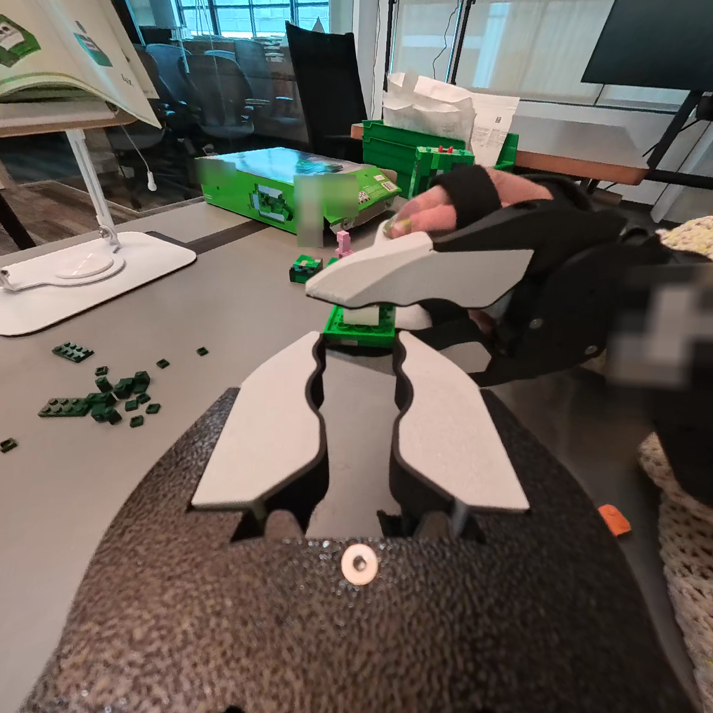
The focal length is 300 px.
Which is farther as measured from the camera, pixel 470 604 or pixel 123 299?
pixel 123 299

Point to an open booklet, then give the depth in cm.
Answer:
[58, 58], 25.7 cm

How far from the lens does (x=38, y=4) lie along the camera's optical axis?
0.26 meters

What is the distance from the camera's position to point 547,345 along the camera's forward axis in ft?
0.49

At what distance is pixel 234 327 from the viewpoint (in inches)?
12.72

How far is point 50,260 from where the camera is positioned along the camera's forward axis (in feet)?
1.29

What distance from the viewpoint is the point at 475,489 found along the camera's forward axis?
0.07 meters

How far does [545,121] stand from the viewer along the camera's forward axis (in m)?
1.31

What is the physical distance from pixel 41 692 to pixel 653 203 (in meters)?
4.40

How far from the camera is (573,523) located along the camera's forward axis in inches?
2.33

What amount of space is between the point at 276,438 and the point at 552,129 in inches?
60.74

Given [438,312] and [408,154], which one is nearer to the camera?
[438,312]

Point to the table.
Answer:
(239, 308)

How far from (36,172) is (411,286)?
4349 millimetres

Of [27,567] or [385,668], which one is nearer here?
[385,668]

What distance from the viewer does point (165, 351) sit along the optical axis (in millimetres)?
292

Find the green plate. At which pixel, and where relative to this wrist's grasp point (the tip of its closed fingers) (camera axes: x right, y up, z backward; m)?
(358,334), offset (0.000, 0.001, 0.011)

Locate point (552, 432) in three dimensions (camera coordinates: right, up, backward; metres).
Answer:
(0.162, -0.063, -0.247)

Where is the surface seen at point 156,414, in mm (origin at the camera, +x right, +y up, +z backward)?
(-159, -46, -238)

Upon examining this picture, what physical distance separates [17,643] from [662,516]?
1.185ft
